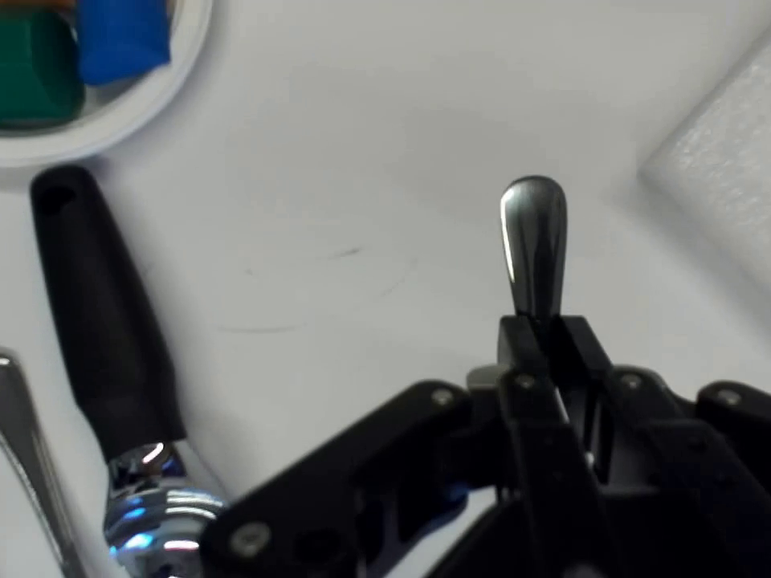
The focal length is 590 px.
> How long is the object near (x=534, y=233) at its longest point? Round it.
4 cm
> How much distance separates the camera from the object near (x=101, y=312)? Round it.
23 cm
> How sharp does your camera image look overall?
The image is somewhat soft and slightly blurry, though the main objects are still easy to make out.
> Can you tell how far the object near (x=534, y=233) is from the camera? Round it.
17 cm
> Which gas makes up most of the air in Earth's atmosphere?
Nitrogen
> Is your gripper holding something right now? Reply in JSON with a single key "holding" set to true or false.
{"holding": true}
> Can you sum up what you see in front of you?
My black gripper is holding a shiny metal object above a white surface, with a black-handled utensil, another metal item, a white bowl of coloured blocks and a white textured object around it.
